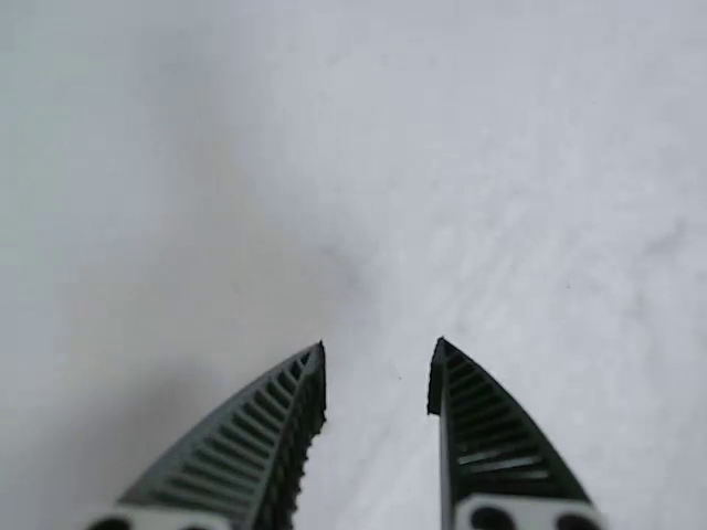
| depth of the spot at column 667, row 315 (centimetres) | 16.2 |
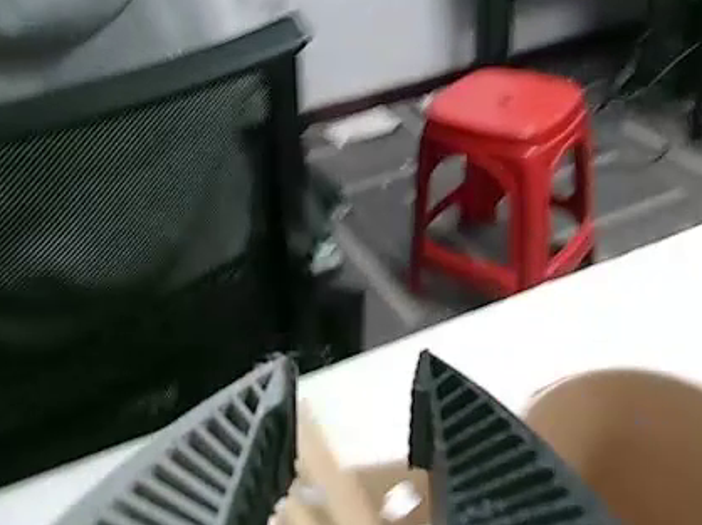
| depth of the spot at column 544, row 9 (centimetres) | 228.9 |
